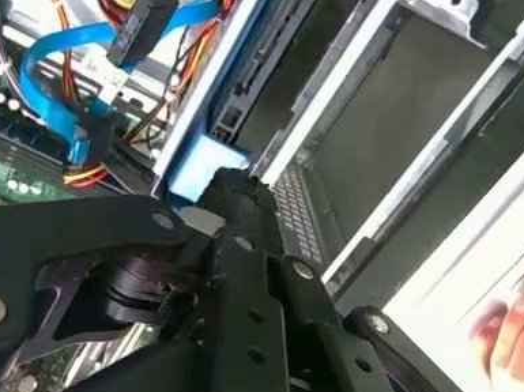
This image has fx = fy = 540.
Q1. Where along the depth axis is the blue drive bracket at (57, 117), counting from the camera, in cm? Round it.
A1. 17

